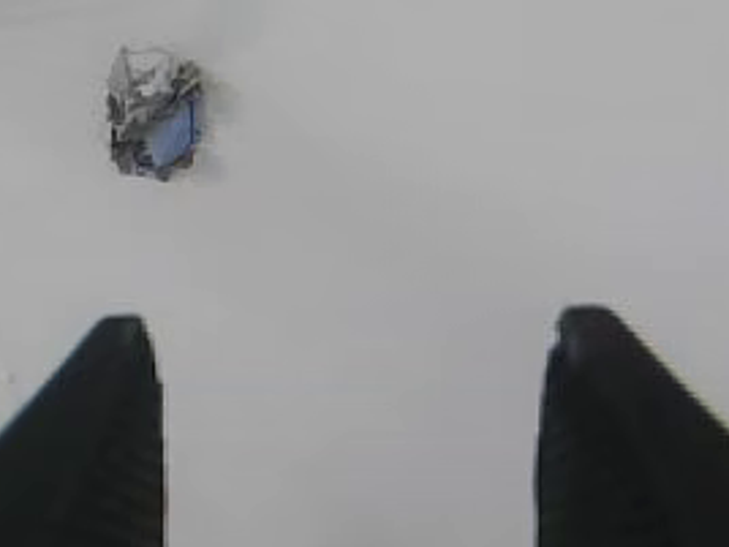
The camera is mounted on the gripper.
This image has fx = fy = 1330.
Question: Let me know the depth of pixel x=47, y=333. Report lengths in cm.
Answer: ~43.7 centimeters

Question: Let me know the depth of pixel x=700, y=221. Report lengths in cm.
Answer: ~42.3 centimeters

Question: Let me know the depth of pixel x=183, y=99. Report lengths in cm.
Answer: ~42.7 centimeters

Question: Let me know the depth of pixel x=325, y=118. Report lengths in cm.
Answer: ~43.6 centimeters

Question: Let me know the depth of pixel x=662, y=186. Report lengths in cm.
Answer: ~42.5 centimeters

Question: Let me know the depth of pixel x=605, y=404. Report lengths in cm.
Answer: ~10.0 centimeters

